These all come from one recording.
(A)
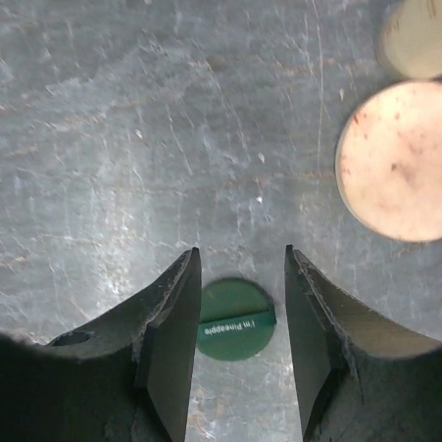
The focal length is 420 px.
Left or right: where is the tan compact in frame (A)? right
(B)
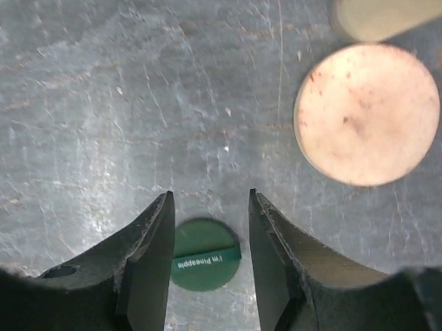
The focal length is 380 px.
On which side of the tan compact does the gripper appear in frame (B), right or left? left
